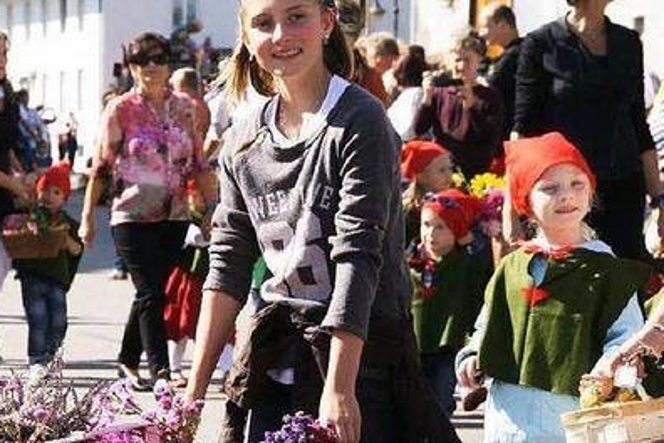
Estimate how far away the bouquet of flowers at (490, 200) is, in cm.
1534.4
